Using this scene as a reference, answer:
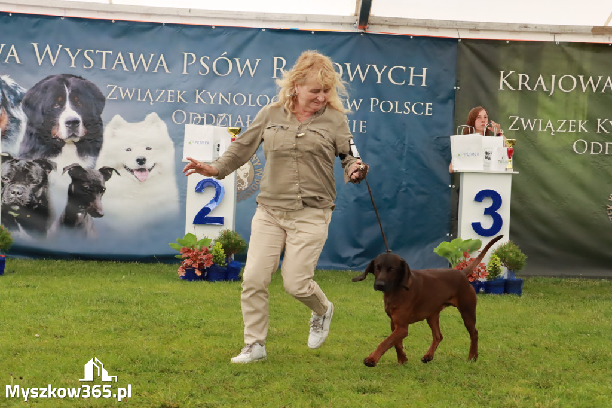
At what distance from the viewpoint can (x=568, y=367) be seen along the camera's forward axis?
3836 millimetres

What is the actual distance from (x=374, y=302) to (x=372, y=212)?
98.7 inches

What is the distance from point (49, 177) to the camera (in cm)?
819

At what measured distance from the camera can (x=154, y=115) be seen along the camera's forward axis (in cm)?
828

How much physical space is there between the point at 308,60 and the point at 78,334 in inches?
90.6

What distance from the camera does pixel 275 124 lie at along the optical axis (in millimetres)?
3766

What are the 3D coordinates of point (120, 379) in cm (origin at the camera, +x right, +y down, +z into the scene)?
(-93, 88, 328)

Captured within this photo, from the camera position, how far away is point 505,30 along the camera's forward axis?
8.30 meters

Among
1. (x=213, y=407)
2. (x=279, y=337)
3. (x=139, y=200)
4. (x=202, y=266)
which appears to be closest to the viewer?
(x=213, y=407)

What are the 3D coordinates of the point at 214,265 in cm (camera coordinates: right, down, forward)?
(-96, 65, 693)

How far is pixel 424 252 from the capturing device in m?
8.38

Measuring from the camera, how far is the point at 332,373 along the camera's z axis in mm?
3547

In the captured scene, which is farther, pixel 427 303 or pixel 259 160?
pixel 259 160

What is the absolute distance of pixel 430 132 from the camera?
835cm

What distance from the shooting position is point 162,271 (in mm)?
7590

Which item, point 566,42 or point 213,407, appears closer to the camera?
point 213,407

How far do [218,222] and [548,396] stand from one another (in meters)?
4.60

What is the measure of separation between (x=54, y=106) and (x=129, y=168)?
3.99 feet

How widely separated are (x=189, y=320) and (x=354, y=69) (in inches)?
181

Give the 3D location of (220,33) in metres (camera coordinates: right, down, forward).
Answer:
(-1.08, -2.17, 8.36)

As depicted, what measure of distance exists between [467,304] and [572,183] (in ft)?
17.0

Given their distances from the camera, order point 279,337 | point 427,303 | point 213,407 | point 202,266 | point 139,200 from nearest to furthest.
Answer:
point 213,407, point 427,303, point 279,337, point 202,266, point 139,200

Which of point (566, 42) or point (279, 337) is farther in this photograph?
point (566, 42)
